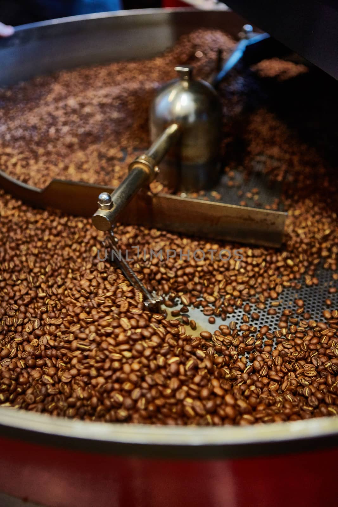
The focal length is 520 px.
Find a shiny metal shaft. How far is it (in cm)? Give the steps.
Pixel: (134, 180)
Opposite edges: (96, 227), (178, 125)
Span in the image = sqrt((178 - 96)^2 + (227 - 125)^2) = 131 px
Actual span: about 17.0 cm
Distance = focal length * actual span / span in the image = 520 * 17.0 / 131 = 67.5 cm
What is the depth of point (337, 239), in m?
0.824
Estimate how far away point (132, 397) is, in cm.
56.2
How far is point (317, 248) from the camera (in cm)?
80.8
